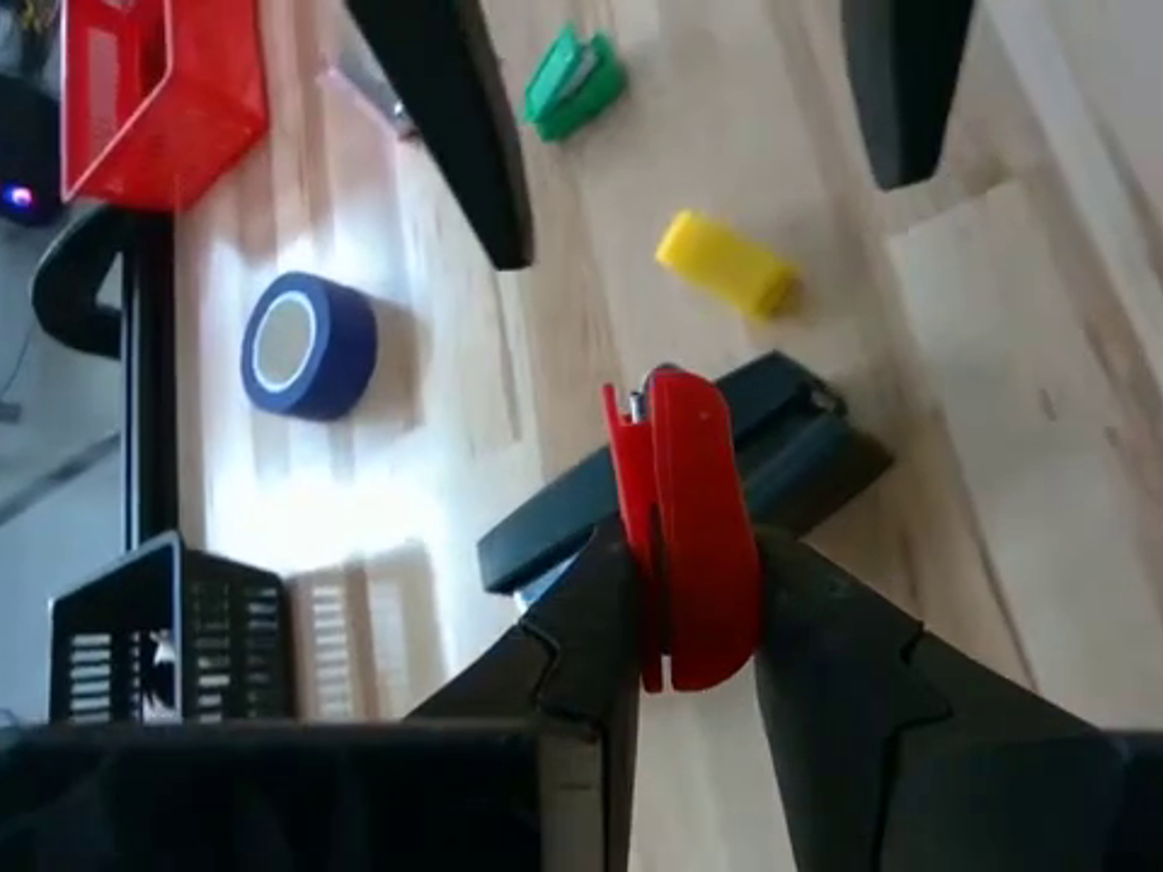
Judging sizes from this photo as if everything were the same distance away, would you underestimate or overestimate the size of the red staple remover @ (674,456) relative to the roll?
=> overestimate
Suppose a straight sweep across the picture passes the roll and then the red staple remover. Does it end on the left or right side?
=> right
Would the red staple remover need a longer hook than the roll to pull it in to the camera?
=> no
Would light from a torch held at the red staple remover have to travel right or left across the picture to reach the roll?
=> left
